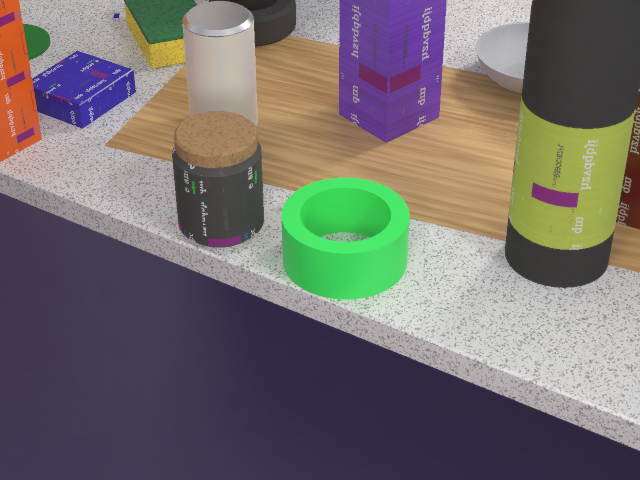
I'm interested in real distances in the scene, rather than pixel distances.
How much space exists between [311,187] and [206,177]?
0.095 m

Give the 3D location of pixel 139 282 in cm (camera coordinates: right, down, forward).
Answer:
(-32.4, 7.6, 225.0)

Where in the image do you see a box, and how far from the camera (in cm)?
(82, 88), 124.2 cm

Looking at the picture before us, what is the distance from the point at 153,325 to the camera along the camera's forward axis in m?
2.158

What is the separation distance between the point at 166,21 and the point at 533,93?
51.7 cm

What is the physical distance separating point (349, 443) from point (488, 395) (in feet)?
0.816

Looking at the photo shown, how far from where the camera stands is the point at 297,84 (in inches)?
51.15

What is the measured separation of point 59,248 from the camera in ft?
7.645

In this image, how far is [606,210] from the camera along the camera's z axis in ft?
3.277

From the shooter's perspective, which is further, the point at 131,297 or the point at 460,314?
the point at 131,297

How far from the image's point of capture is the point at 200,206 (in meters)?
1.051

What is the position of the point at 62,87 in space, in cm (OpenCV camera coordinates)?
(-25.6, -15.1, 124.4)

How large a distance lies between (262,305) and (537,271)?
1.202m

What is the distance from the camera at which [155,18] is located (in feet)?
4.397

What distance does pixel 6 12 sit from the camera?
1123 mm

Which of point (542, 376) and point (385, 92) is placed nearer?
point (542, 376)

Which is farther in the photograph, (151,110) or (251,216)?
(151,110)

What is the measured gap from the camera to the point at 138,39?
1353 mm
